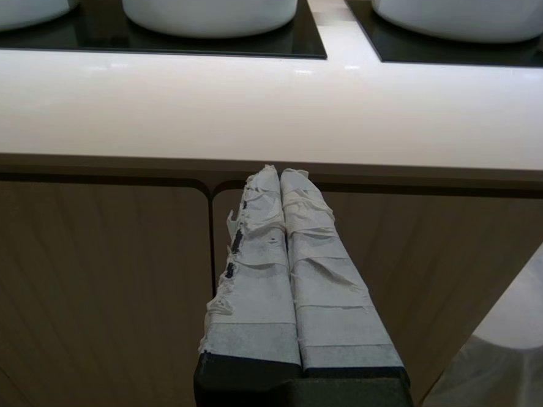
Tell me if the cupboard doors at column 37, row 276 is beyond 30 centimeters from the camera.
Yes

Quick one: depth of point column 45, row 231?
About 45.4 centimeters

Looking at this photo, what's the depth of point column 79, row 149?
About 40.0 centimeters

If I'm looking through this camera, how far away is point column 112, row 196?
About 42.4 centimeters

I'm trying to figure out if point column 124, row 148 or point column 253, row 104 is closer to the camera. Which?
Point column 124, row 148

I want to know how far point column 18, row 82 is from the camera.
About 50.5 centimeters

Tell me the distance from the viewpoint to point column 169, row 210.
About 43.8 centimeters

